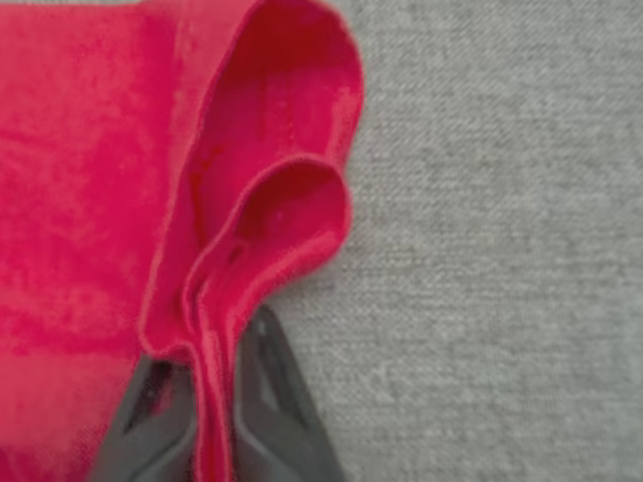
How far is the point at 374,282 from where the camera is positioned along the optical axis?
0.101m

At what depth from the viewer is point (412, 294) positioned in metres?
0.101

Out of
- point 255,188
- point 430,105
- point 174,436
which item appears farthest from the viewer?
point 430,105

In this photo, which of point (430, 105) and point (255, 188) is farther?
point (430, 105)

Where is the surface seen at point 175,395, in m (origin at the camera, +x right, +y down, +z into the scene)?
(-0.016, 0.018, 0.078)

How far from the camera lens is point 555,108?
11.4cm

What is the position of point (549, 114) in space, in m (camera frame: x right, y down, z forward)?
(0.035, -0.020, 0.114)

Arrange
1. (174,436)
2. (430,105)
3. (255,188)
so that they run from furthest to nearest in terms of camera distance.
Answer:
(430,105), (255,188), (174,436)

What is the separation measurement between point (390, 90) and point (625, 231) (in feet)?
0.131

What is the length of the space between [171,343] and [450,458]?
3.9cm

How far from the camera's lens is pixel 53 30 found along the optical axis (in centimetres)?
10.1

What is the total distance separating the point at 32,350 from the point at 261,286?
3.0 cm

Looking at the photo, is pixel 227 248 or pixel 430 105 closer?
pixel 227 248

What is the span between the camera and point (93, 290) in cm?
8.8

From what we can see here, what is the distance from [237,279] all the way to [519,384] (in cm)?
4.0

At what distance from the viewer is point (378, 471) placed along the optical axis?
92 millimetres

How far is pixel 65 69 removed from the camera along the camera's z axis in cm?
9.8

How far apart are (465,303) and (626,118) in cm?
4.1

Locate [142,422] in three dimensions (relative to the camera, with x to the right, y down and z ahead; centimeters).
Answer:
(-1.9, 2.0, 7.4)

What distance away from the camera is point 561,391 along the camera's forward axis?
9.8 centimetres

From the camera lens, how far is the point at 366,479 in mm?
91

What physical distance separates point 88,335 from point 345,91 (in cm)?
4.9
